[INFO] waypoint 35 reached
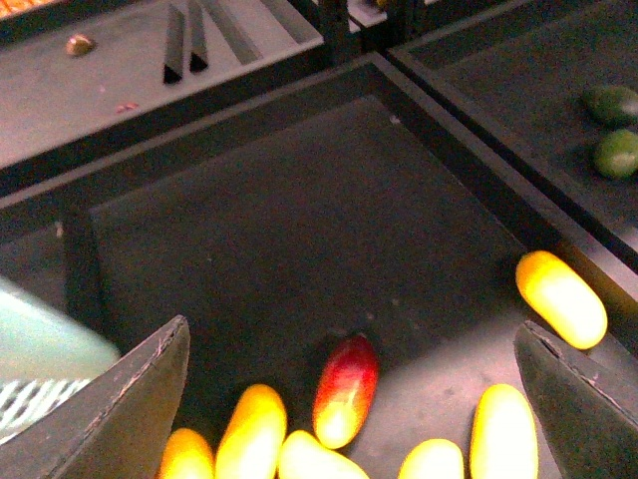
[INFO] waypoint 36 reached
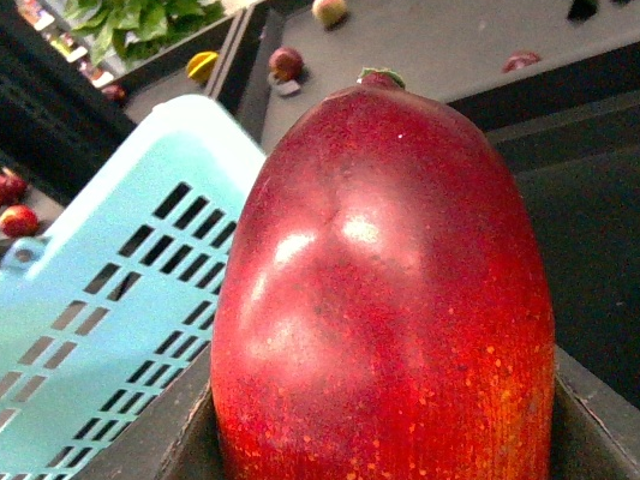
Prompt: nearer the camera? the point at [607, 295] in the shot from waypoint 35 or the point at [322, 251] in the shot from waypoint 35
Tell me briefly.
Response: The point at [607, 295] in the shot from waypoint 35 is in front.

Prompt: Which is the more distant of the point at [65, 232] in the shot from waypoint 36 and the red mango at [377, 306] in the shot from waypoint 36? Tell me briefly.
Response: Probably the point at [65, 232] in the shot from waypoint 36.

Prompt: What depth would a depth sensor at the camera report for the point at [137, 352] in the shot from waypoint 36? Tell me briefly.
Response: Roughly 328 mm.

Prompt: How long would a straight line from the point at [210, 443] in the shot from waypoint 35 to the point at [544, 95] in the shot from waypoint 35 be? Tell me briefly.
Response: Just about 758 mm.

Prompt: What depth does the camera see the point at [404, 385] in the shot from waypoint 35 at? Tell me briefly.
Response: The depth is 449 mm.

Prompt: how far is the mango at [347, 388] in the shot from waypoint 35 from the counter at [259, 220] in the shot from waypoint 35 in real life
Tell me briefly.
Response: They're about 324 mm apart.

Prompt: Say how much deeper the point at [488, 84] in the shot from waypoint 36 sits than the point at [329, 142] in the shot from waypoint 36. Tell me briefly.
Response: Approximately 629 mm.

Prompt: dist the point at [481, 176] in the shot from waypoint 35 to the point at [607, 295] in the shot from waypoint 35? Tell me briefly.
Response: Estimated: 222 mm.

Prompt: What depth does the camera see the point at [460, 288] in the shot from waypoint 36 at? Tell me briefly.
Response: Looks like 65 mm.

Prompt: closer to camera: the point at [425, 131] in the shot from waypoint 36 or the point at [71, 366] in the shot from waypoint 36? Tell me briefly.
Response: Pretty sure it's the point at [425, 131] in the shot from waypoint 36.

